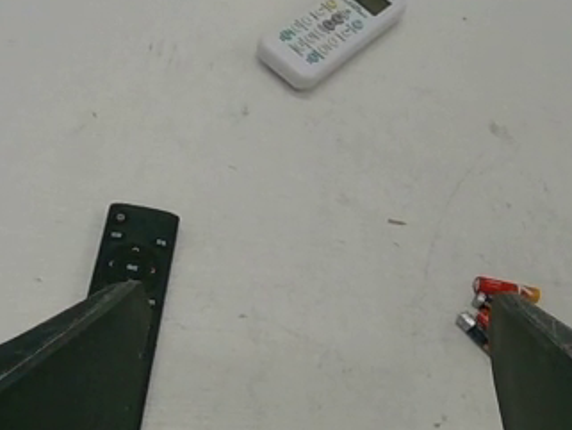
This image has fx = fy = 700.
The surface at (321, 241) has a depth from the camera of 431 mm.
Comparing the surface at (401, 177) with the surface at (63, 213), the nearer to the camera is the surface at (63, 213).
The distance from the camera to the surface at (555, 122) exceeds that to the surface at (499, 245) by 75 mm.
The image puts the surface at (305, 111) at a depth of 482 mm.
From the viewpoint of this photo, the surface at (335, 125) is 481 mm away.
As the crow flies, the surface at (335, 125) to the surface at (555, 122) is 186 mm.
The direct distance between the surface at (401, 177) and the surface at (499, 245) works out to 80 mm.
